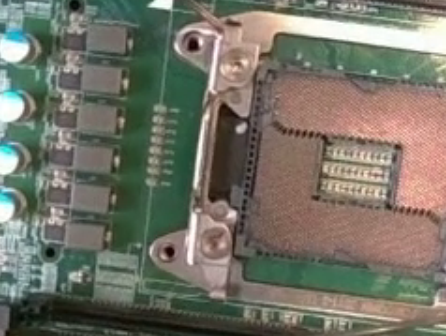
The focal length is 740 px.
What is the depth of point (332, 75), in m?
0.19
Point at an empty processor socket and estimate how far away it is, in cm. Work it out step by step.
Location: (349, 163)
Endpoints: (350, 263), (370, 77)
Size in the image = sqrt((370 - 350)**2 + (263 - 77)**2) = 187 px
Physical size ~ 4.9 cm
Depth = focal length * physical size / size in the image = 740 * 4.9 / 187 = 19.4 cm
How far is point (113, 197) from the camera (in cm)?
19.9
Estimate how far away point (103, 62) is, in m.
0.20
